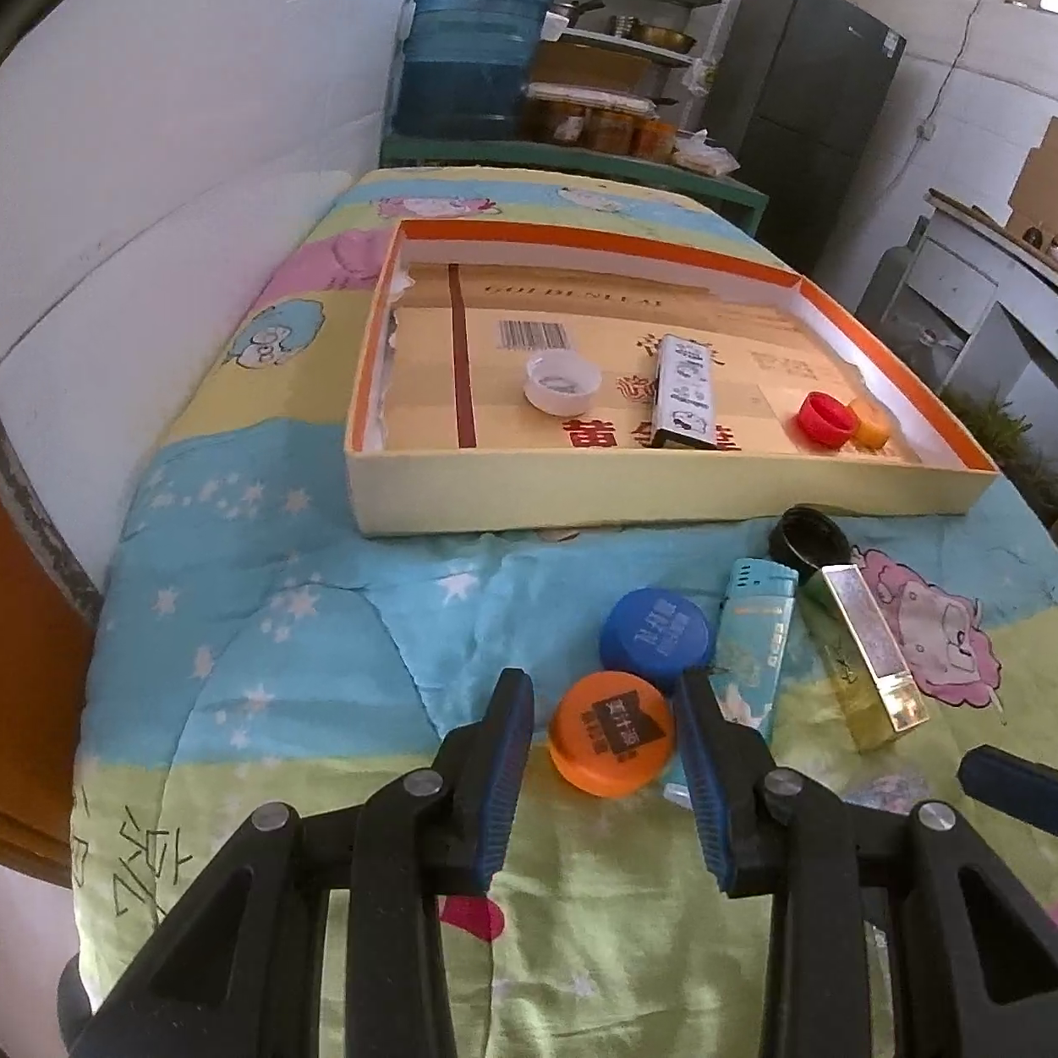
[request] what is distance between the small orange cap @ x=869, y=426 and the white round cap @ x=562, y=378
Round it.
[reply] about 16 cm
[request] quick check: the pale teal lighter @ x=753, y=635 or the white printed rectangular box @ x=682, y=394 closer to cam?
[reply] the pale teal lighter
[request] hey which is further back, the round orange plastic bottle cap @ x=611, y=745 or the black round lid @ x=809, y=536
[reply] the black round lid
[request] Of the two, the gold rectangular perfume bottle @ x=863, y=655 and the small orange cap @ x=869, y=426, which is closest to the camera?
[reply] the gold rectangular perfume bottle
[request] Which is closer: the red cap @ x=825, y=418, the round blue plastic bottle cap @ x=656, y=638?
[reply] the round blue plastic bottle cap
